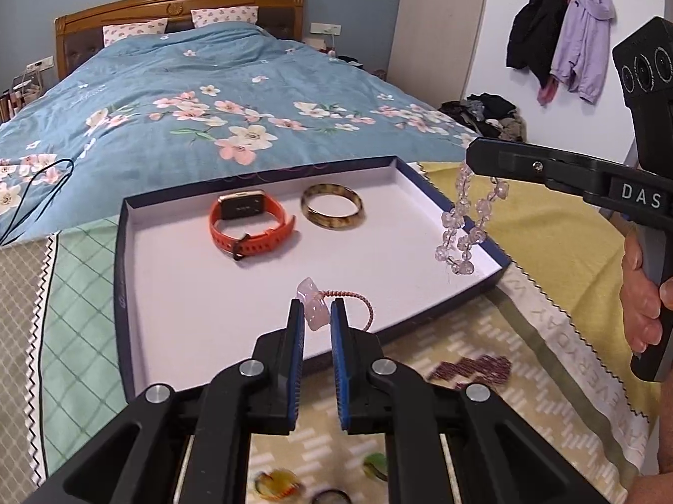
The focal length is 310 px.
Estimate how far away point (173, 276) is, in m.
0.216
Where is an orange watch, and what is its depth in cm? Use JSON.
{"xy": [252, 203], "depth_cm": 26.9}
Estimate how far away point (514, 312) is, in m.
0.221
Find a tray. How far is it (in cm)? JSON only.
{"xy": [194, 310], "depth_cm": 19.7}
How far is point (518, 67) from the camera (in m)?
1.251
